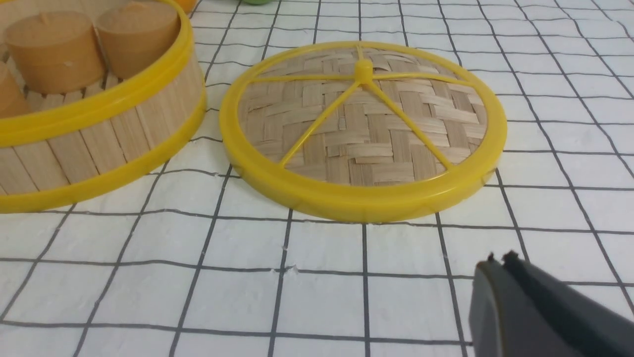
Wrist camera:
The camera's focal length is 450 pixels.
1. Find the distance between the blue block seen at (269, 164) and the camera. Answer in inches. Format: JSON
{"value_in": null}
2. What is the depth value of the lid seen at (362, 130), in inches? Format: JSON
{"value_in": 13.2}
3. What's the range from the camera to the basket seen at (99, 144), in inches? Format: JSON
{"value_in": 11.9}
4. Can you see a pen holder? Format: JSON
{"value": false}
